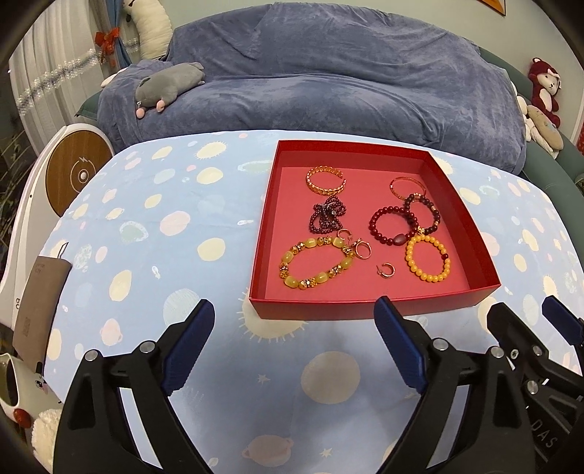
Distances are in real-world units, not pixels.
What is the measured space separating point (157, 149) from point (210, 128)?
1.423 feet

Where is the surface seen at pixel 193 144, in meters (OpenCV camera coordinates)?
(-0.214, -0.199, 0.423)

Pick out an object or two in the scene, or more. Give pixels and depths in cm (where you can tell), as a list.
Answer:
- gold chain cuff [324, 179]
- brown pouch [38, 295]
- thin gold bangle [407, 183]
- small hoop earring [386, 271]
- grey plush [168, 85]: 75.9 cm
- blue-covered sofa [328, 73]: 91.4 cm

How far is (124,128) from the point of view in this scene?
2.588 ft

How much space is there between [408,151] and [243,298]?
31.3 cm

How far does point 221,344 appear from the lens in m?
0.183

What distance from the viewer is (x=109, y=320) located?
0.188 metres

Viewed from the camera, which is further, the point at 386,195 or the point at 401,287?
the point at 386,195

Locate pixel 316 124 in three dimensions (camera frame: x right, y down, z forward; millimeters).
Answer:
(90, -421, 763)

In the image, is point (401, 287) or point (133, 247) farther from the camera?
point (133, 247)

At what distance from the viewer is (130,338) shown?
0.178 m

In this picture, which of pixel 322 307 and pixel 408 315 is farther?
pixel 408 315

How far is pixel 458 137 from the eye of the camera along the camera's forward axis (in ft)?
2.222

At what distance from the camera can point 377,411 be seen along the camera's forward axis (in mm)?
138

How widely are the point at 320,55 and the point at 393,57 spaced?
0.392 metres

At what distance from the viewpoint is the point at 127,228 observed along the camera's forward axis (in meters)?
0.278

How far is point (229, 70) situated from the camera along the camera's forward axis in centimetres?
102.3

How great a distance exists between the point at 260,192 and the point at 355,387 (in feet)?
0.868
